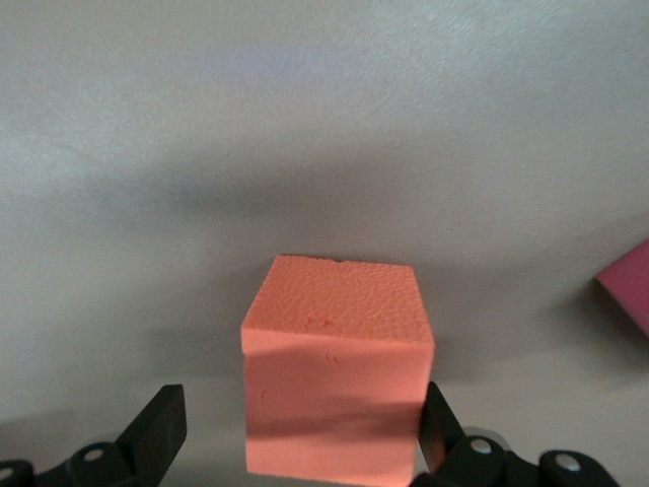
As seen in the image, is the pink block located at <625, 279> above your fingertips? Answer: Yes.
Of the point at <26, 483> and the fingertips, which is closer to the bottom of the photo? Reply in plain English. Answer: The point at <26, 483> is nearer the bottom of the photo than the fingertips.
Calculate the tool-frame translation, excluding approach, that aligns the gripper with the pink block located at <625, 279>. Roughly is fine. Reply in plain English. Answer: Aiming the tool tip at the pink block located at <625, 279> without moving forward requires 128 mm to the right and 47 mm up.
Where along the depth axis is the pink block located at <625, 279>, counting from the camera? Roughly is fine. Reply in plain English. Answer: The picture puts the pink block located at <625, 279> at a depth of 152 mm.
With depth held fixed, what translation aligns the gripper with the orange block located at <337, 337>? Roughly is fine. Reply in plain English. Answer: Aiming the tool tip at the orange block located at <337, 337> without moving forward requires 13 mm to the right and 37 mm up.
